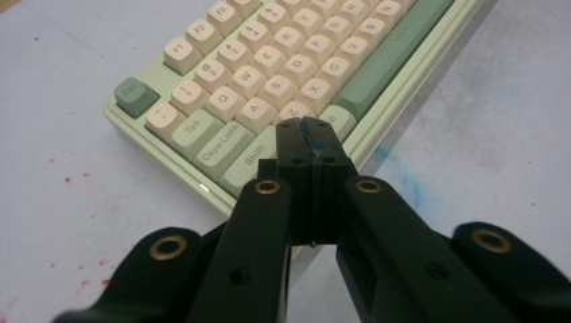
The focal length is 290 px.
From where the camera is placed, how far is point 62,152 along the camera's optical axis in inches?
7.83

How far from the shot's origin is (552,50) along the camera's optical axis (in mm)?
184

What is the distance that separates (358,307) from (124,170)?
0.17 meters

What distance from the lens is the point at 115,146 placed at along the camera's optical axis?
0.642ft

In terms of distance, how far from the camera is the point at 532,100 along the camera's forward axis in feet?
0.56

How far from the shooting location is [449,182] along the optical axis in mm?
155

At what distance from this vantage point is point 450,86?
18.1 cm

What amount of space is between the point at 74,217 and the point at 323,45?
181mm

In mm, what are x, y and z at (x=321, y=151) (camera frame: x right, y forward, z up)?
(12, 92, 3)

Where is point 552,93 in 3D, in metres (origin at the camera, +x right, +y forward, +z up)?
(0.158, 0.170, 0.040)

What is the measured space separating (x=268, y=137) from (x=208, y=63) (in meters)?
0.06

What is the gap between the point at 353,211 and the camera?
0.07 m

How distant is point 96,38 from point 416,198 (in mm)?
285

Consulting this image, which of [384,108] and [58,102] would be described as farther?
[58,102]

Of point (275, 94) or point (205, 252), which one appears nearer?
point (205, 252)

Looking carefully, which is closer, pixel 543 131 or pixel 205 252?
pixel 205 252

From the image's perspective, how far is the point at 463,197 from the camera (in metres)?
0.15
